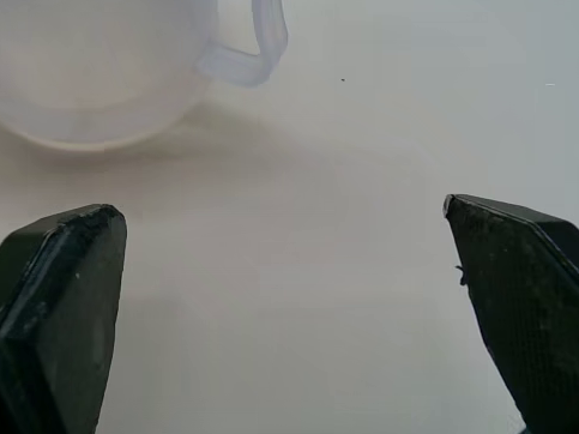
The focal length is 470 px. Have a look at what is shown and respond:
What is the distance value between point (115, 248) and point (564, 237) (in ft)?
0.249

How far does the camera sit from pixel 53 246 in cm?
6.6

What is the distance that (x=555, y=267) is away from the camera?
0.068 meters

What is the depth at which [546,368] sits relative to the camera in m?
0.069

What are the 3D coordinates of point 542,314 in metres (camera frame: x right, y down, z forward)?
(0.036, 0.014, 0.070)

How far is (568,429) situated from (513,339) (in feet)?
0.048

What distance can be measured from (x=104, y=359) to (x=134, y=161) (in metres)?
0.095

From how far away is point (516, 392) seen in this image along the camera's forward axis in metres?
0.076

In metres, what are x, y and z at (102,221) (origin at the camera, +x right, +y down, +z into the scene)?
(-0.033, 0.001, 0.082)

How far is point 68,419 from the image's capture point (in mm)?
62

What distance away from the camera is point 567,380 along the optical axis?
0.066 metres

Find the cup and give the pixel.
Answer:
[91, 43]

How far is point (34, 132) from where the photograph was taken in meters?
0.151

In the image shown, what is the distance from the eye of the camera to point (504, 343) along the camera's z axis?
7.9 cm
